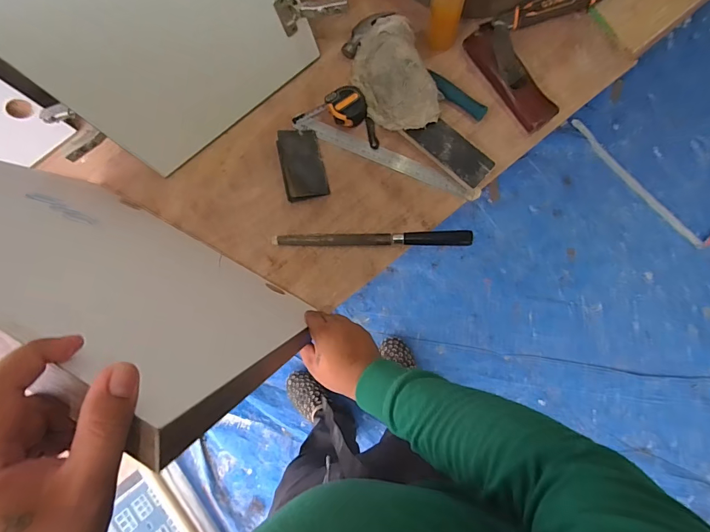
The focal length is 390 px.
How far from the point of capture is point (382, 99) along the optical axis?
65.9cm

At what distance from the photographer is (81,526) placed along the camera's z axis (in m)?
0.184

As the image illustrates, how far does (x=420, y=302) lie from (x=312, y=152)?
735mm

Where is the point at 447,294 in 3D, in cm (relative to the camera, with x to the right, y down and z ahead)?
(29.6, 9.2, 125.1)

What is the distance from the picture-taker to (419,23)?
27.06 inches

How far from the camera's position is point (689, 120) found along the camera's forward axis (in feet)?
4.223

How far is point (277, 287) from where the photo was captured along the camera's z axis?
24.99 inches

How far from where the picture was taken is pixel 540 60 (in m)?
0.660

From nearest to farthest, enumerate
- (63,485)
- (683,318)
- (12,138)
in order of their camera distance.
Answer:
(63,485)
(12,138)
(683,318)

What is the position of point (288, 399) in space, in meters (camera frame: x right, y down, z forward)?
(-0.206, 0.414, 1.213)

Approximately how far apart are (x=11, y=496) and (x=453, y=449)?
31.5 centimetres

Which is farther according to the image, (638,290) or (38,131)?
(638,290)

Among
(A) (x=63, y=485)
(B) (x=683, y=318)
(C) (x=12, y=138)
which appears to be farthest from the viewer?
(B) (x=683, y=318)

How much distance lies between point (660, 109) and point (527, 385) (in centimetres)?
101.3

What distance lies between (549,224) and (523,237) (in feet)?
0.304

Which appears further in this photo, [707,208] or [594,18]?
[707,208]

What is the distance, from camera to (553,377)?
1.201 metres

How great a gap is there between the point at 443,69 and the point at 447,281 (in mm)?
708

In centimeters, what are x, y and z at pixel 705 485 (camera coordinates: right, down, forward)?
(102.6, 64.2, 114.9)

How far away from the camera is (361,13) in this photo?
681 millimetres

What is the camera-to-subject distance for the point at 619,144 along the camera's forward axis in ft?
4.151

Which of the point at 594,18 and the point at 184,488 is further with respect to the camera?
the point at 184,488

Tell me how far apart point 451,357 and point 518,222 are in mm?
485
